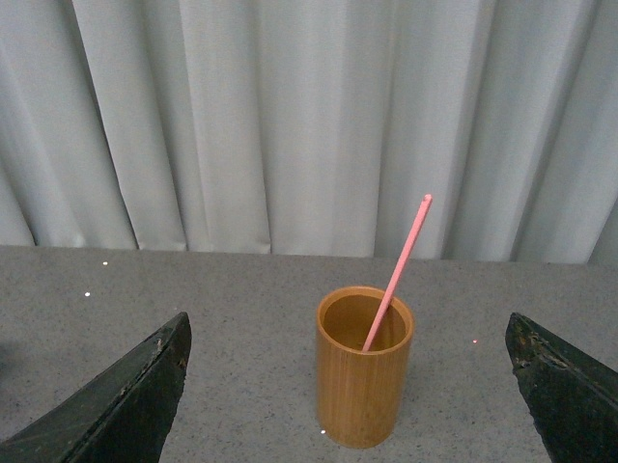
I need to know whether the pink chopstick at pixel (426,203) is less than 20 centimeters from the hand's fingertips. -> no
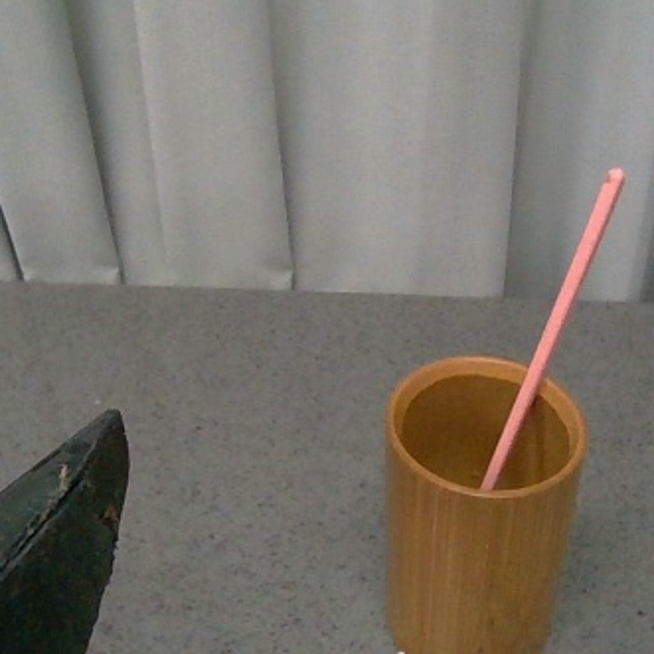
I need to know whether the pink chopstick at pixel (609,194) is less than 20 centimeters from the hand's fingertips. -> no
